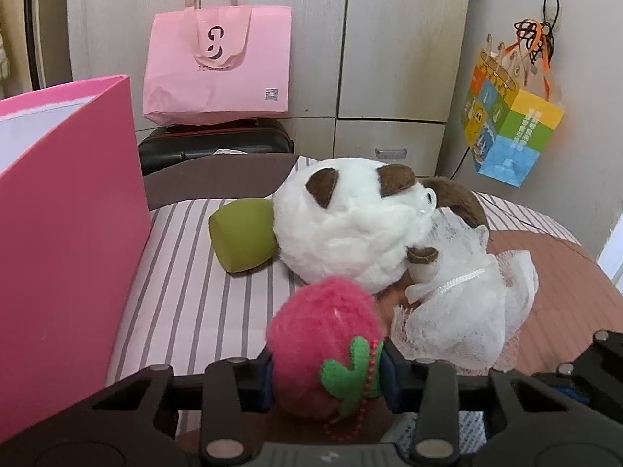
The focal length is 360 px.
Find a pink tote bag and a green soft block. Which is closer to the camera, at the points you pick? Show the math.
Pink tote bag: pixel (218, 62), depth ≈ 64.0 cm
Green soft block: pixel (245, 235), depth ≈ 19.0 cm
Compare the depths: 19.0 < 64.0
Answer: green soft block
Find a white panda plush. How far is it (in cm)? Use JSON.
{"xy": [352, 221], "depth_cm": 15.9}
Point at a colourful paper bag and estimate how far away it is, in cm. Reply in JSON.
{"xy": [511, 125], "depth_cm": 55.1}
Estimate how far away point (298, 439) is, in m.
0.13
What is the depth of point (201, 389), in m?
0.09
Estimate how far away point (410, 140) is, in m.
1.01
